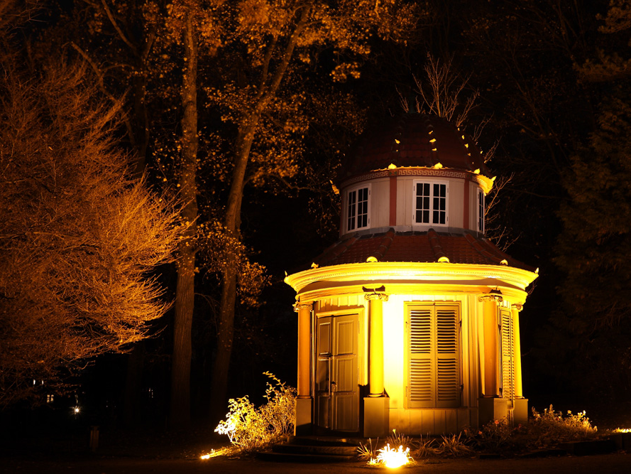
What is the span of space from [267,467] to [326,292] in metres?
4.35

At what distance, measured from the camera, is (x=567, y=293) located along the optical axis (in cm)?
2618

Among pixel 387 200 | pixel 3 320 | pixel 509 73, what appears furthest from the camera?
pixel 509 73

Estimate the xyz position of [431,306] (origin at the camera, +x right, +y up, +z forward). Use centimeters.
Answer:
(236, -142, 1748)

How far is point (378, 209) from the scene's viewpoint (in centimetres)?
1910

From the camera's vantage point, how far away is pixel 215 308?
28673 mm

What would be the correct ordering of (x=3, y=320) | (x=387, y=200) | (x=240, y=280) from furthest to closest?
(x=240, y=280), (x=387, y=200), (x=3, y=320)

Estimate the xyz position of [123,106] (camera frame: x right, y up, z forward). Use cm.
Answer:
(-600, 407, 2700)

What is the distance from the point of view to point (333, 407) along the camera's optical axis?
18105mm

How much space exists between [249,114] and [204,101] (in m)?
4.13

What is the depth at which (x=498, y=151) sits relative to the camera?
31666 mm

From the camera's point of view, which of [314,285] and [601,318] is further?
[601,318]

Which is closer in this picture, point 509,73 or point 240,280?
point 240,280

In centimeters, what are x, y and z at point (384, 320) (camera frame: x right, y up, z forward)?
(140, -168, 1738)

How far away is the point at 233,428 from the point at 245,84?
12.4m

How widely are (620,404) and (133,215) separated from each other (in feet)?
57.1

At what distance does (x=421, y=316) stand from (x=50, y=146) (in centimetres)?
824

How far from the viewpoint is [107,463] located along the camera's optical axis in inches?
648

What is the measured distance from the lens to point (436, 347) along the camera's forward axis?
17397 millimetres

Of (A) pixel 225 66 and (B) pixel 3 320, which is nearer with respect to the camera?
(B) pixel 3 320

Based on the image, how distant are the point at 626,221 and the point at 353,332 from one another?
35.8 feet

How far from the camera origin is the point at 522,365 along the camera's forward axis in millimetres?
32988

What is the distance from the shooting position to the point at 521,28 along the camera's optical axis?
2932cm
